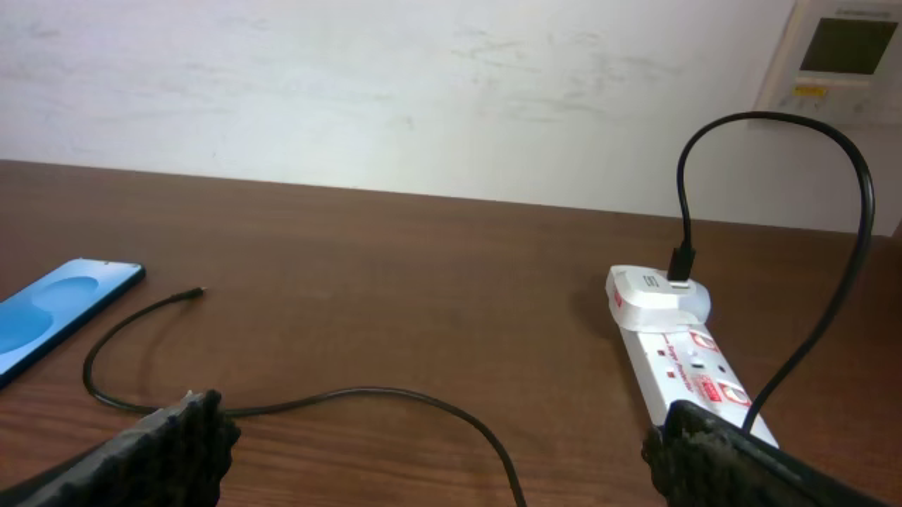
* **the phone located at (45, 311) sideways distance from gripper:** left 0.319 meters
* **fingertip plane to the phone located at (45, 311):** 0.232 meters
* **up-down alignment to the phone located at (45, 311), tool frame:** down 0.121 meters
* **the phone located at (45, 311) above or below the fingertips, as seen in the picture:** above
